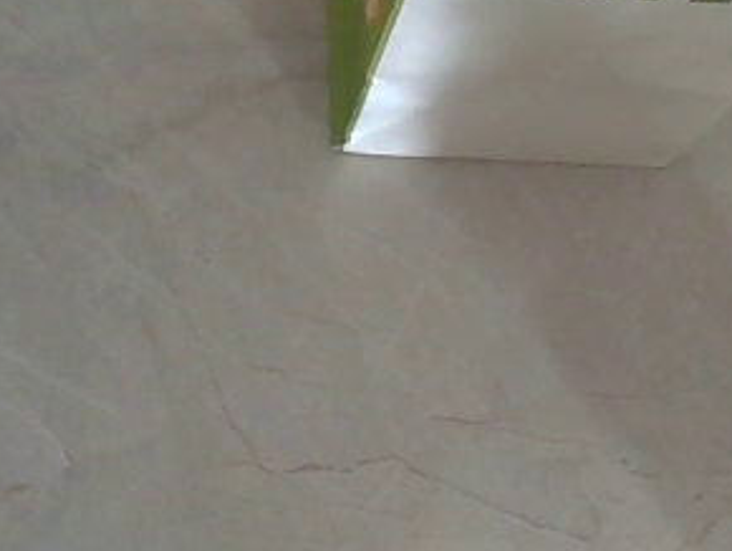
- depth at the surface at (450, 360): 11.2 inches
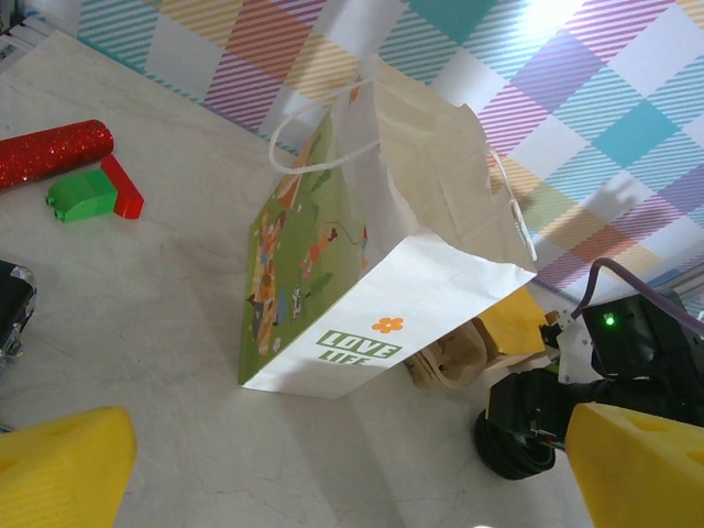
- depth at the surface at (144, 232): 17.9 inches
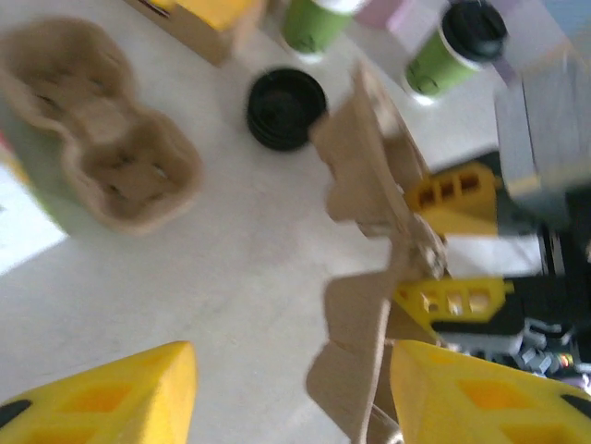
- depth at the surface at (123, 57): 13.5 inches
